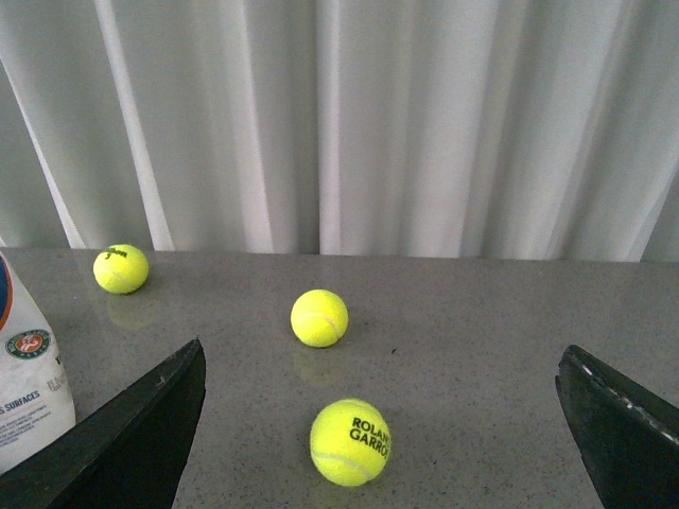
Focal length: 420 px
A string stretched from the round logo @ (27, 345) to the ball @ (350, 440) would measure 10.3 inches.
The camera sees the round logo at a depth of 12.7 inches.
The breadth of the ball @ (350, 440) is about 2.6 inches.
